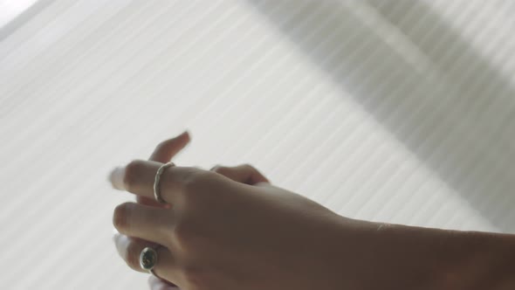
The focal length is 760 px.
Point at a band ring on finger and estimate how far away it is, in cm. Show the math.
Pixel: (158, 181)
Edge pixels: (156, 200), (164, 163)
Span in the image = sqrt((164 - 156)^2 + (200 - 163)^2) = 38 px
True span: about 2.0 cm
Depth = focal length * true span / span in the image = 760 * 2.0 / 38 = 40.0 cm
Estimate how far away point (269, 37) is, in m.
0.520
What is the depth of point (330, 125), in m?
0.526
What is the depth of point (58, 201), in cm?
44.1
